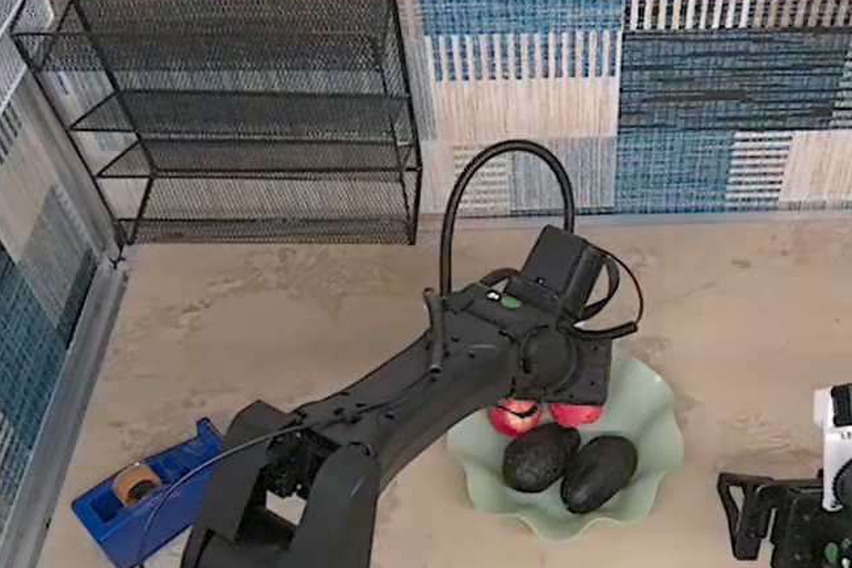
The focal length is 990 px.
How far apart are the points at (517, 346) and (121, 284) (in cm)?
70.1
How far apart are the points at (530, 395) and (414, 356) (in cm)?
25.8
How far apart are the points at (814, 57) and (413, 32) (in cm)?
44.5
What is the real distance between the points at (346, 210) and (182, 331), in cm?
25.1
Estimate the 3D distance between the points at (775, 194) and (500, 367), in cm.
67.7
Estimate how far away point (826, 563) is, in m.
0.716
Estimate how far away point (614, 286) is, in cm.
83.1
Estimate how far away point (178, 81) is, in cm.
111.8
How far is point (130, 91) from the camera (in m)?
1.113
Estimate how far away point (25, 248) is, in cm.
109.3
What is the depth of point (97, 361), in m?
1.128
